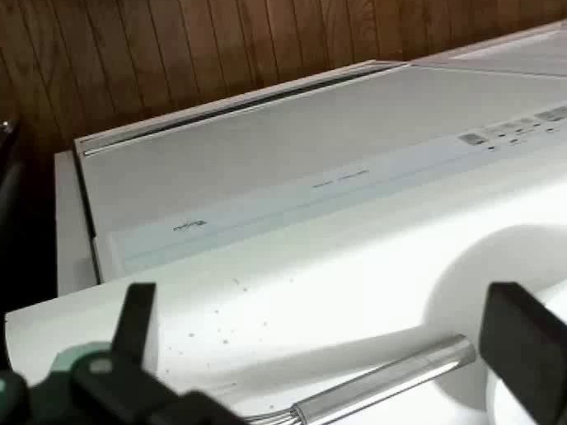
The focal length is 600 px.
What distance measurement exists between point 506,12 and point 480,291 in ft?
4.00

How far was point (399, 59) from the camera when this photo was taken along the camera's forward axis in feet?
4.56

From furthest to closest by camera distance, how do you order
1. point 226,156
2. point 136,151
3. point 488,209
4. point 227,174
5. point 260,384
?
point 136,151 > point 226,156 > point 227,174 > point 488,209 > point 260,384

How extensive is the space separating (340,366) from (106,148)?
0.69m

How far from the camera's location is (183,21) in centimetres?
119.3

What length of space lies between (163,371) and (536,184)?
0.27 meters

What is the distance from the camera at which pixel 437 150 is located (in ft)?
1.93

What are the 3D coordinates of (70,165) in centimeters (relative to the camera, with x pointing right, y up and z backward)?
(-33.7, 7.4, -92.7)

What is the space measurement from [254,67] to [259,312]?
0.99 metres

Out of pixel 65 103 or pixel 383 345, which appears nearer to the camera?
pixel 383 345

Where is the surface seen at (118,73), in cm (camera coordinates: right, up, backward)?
(-32.6, 27.4, -117.2)

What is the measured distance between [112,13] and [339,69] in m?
0.47

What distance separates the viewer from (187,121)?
1.07 m

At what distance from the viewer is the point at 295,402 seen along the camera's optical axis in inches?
14.65

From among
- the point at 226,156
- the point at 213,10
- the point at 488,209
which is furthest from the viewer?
the point at 213,10

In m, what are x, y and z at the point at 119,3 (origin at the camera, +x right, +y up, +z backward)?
(-0.315, 0.399, -1.140)

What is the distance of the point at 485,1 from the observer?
1.43 metres

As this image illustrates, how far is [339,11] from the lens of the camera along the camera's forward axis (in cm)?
131.0

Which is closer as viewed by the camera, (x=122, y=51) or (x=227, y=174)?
(x=227, y=174)

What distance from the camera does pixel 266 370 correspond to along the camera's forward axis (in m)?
0.36

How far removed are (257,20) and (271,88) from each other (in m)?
0.15

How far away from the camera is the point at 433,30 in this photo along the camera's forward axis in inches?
55.15

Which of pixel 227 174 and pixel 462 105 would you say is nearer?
pixel 227 174
